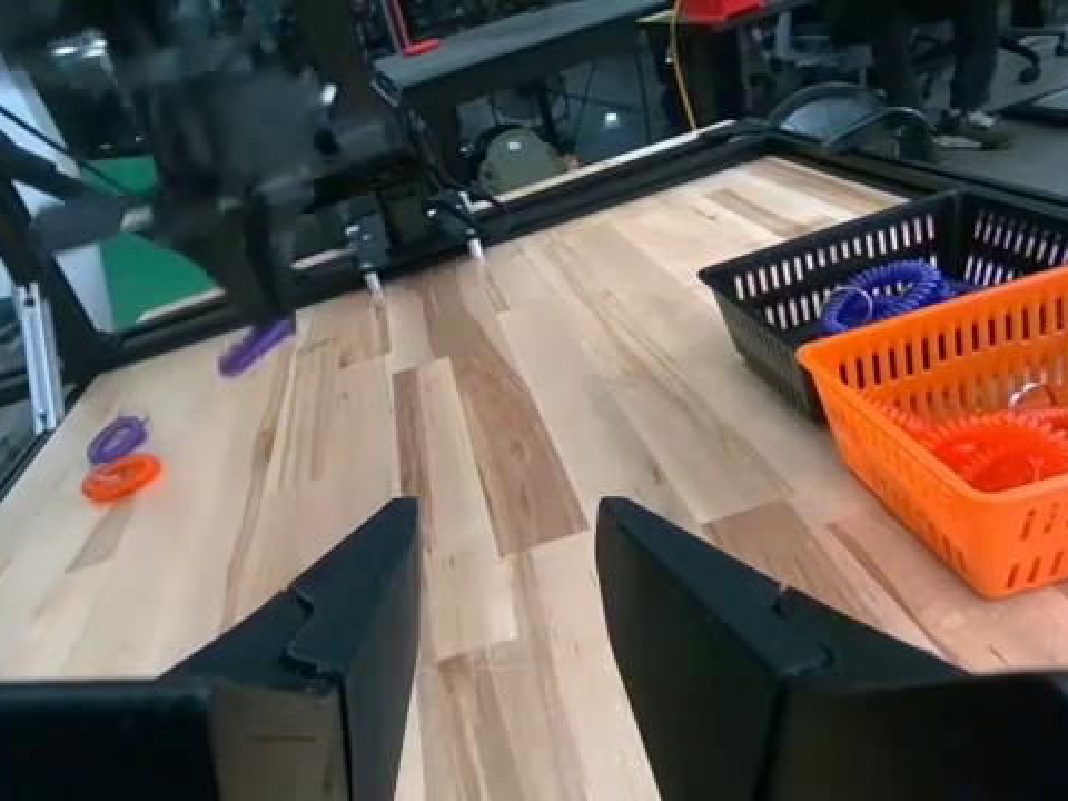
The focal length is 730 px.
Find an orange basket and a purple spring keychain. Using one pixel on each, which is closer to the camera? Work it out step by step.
Orange basket: at (1053, 330), depth: about 30.4 cm
Purple spring keychain: at (119, 437), depth: about 56.6 cm
Compare the depths: 30.4 < 56.6
Closer to the camera: orange basket
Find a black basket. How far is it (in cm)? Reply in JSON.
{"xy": [989, 241], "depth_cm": 37.9}
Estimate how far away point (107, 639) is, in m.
0.369
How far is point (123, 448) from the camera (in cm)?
54.9
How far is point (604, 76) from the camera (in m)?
3.048
